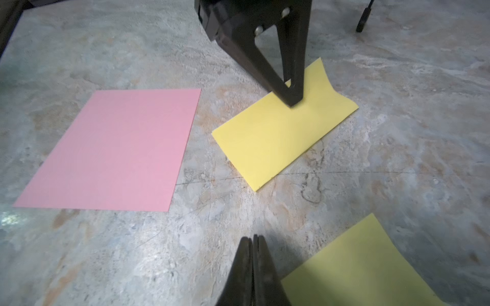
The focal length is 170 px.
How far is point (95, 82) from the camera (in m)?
0.203
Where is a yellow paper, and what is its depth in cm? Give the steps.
Pixel: (268, 135)
Edge pixels: (264, 96), (306, 149)
Span in pixels = √((306 - 264)² + (149 - 96)²) = 68 px
Actual span ≈ 5.9 cm
Distance = focal length × actual span / span in pixels = 170 × 5.9 / 68 = 14.8 cm
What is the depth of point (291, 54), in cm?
13.7
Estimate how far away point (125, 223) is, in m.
0.117
